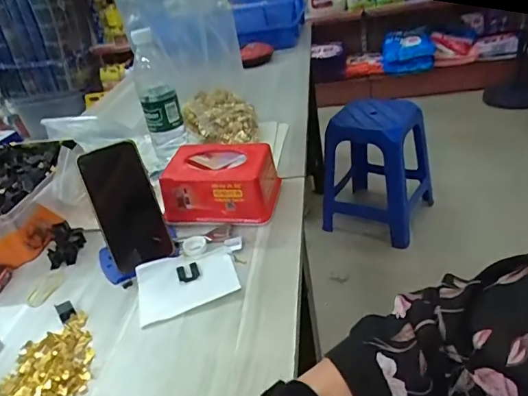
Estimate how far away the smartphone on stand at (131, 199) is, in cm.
57.3
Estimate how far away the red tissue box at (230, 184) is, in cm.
65.3
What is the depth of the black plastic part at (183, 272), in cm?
55.5
